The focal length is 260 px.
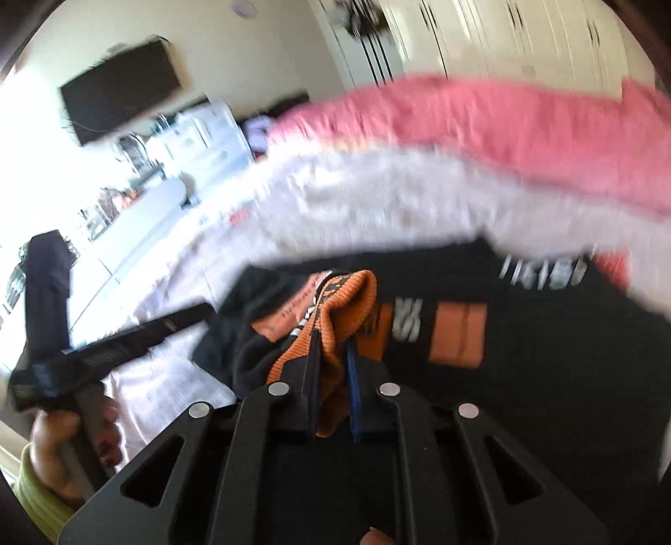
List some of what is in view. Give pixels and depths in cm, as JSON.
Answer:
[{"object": "black garment", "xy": [524, 377], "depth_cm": 13.6}, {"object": "orange cuff", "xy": [339, 310], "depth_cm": 11.5}]

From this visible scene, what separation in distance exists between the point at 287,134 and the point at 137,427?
0.89 m

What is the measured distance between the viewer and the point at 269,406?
67mm

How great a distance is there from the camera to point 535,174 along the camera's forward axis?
0.26 metres

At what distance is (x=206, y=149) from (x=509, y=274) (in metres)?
1.56

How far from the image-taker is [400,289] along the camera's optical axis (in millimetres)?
225

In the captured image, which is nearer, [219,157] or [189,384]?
[189,384]

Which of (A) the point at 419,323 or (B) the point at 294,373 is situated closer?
(B) the point at 294,373

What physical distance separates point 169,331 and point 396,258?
21.0 centimetres

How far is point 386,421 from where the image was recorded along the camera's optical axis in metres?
0.07

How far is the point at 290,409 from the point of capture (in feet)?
0.23

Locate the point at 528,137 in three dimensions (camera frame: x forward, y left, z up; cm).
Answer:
(25.8, -29.1, 20.6)

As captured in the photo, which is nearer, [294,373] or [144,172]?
[294,373]

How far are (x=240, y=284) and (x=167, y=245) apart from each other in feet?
1.29

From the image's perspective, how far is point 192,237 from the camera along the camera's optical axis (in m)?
0.50

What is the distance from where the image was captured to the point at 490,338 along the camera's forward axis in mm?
167

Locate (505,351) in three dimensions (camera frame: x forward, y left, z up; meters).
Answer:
(0.155, -0.129, -0.057)

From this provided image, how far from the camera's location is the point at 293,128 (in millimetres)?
755
